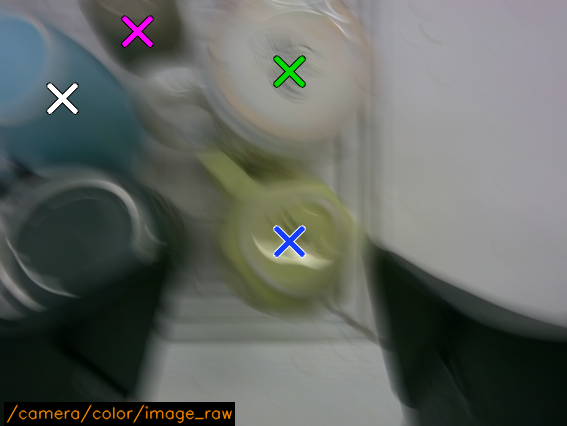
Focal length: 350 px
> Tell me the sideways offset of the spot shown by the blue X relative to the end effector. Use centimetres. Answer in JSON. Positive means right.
{"right_cm": 0.8}
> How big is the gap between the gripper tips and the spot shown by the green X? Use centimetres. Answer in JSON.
{"answer_cm": 9.3}
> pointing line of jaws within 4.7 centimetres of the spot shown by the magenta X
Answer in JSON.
{"answer": false}
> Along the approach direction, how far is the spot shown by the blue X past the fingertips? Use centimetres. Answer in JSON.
{"answer_cm": 1.5}
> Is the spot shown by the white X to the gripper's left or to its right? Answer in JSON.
{"answer": "left"}
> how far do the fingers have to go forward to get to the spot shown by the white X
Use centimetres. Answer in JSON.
{"answer_cm": 7.5}
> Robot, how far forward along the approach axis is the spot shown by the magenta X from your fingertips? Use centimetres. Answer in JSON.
{"answer_cm": 16.2}
